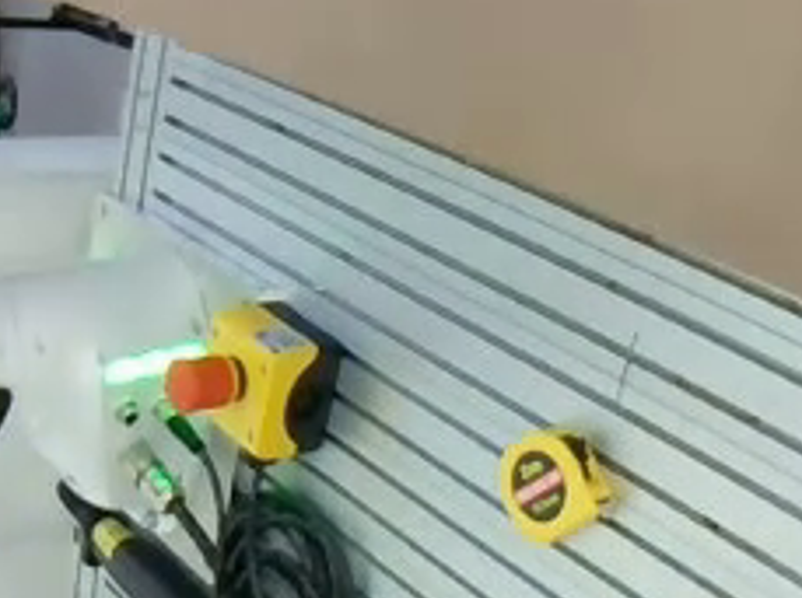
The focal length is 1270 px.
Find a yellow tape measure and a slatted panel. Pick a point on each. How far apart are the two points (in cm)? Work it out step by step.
Yellow tape measure: at (555, 480), depth ≈ 68.3 cm
Slatted panel: at (758, 561), depth ≈ 61.3 cm
Difference in the image plane ≈ 10.1 cm
Depth difference = 68.3 − 61.3 = 7.0 cm
Straight-line distance = √(difference in the image plane² + depth difference²) = √(10.1² + 7.0²) = 12.3 cm
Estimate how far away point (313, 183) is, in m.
0.830
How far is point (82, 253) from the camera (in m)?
2.163
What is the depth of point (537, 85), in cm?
49.4
